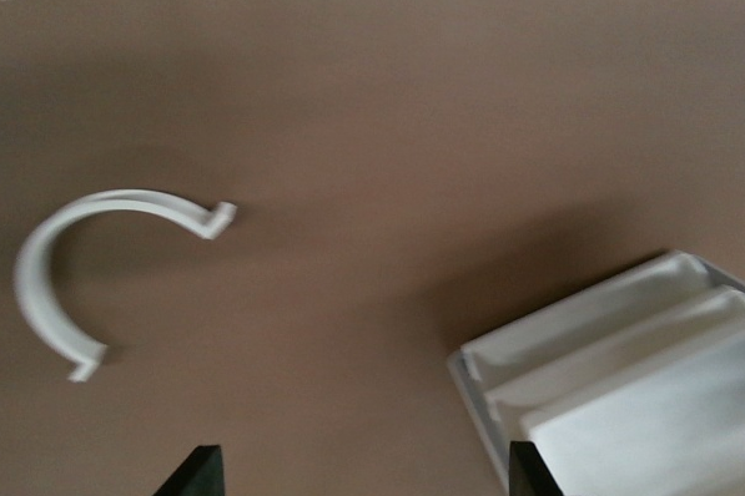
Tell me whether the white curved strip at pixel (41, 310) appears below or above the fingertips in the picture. above
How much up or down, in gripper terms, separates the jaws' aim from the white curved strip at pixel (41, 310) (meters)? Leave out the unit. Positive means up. +0.012
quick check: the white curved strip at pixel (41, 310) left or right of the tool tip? left
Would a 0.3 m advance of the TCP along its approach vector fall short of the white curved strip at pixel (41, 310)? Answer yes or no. no
